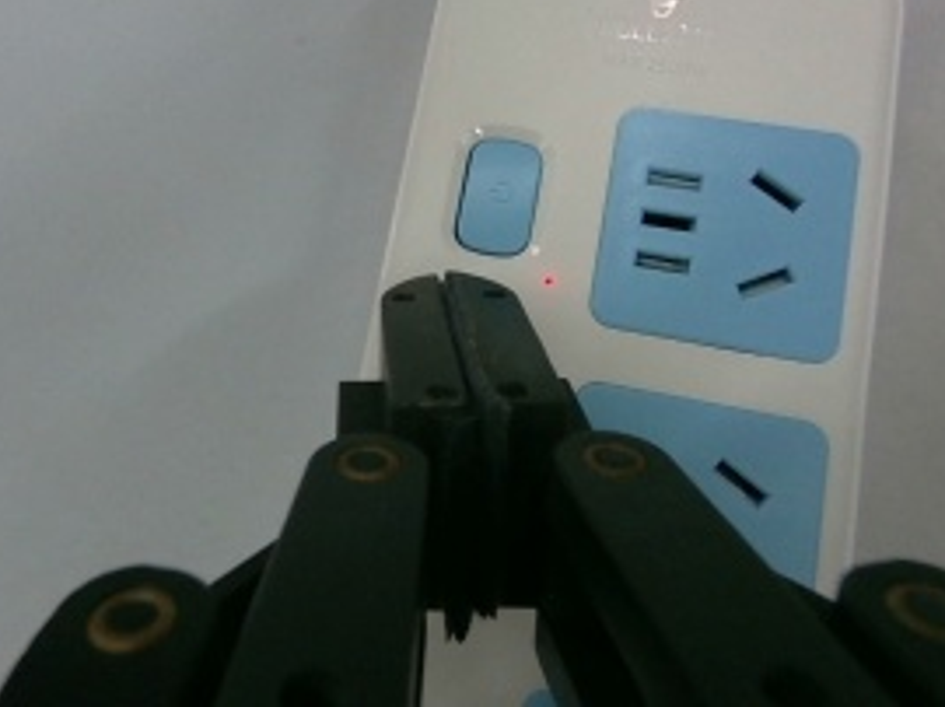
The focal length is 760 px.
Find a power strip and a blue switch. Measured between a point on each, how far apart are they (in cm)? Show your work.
Power strip: pixel (645, 166), depth ≈ 11.4 cm
Blue switch: pixel (502, 176), depth ≈ 11.7 cm
Gap in the image plane ≈ 2.1 cm
Depth gap = 11.7 - 11.4 = 0.3 cm
Total distance = √(gap in the image plane² + depth gap²) = √(2.1² + 0.3²) = 2.1 cm
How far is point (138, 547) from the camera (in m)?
0.142
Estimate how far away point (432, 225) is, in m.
0.118
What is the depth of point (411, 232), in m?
0.118
